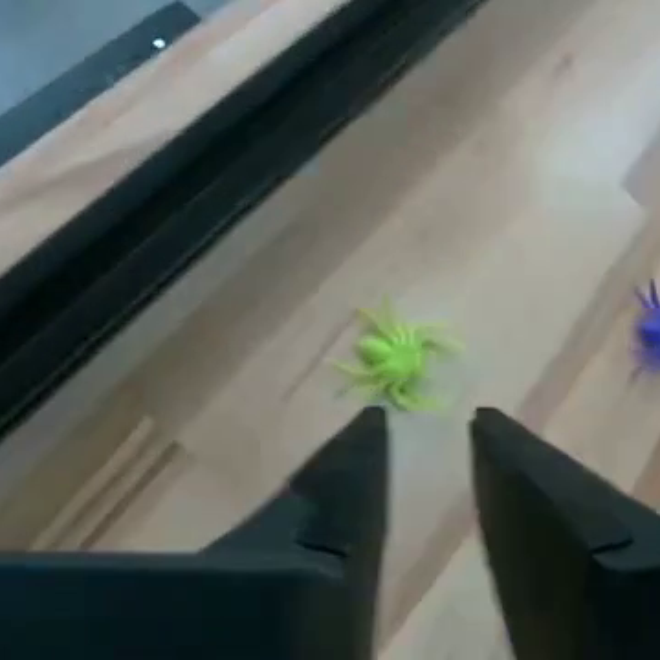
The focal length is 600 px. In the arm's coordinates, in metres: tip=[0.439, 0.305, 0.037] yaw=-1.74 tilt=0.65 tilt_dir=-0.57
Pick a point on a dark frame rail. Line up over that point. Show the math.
Dark frame rail: pixel (160, 241)
Where the gripper would land: (376, 449)
Offset right in the picture ≈ -0.053 m
Offset up in the picture ≈ 0.045 m
Picture right, in the arm's axes = (cos(yaw), sin(yaw)) = (cos(-1.74), sin(-1.74)) = (-0.168, -0.986)
Picture up, in the arm's axes = (-sin(yaw), cos(yaw)) = (0.986, -0.168)
Move = offset right × picture right + offset up × picture up = -0.053 × (-0.168, -0.986) + 0.045 × (0.986, -0.168) = (0.053, 0.045) m
Target = tip + move = (0.439, 0.305) + (0.053, 0.045) = (0.492, 0.350) m
Length of the move = √(0.053² + 0.045²) = 0.070 m
Lined up to begin with (within 0.02 m)? 0.070 ≥ 0.02, so no
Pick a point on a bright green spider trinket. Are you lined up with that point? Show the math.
Bright green spider trinket: pixel (396, 358)
Where the gripper would land: (376, 449)
Offset right in the picture ≈ 0.005 m
Offset up in the picture ≈ 0.023 m
Picture right, in the arm's axes = (cos(yaw), sin(yaw)) = (cos(-1.74), sin(-1.74)) = (-0.168, -0.986)
Picture up, in the arm's axes = (-sin(yaw), cos(yaw)) = (0.986, -0.168)
Move = offset right × picture right + offset up × picture up = 0.005 × (-0.168, -0.986) + 0.023 × (0.986, -0.168) = (0.022, -0.009) m
Target = tip + move = (0.439, 0.305) + (0.022, -0.009) = (0.461, 0.296) m
Length of the move = √(0.022² + (-0.009)²) = 0.024 m
Lined up (within 0.02 m)? 0.024 ≥ 0.02, so no
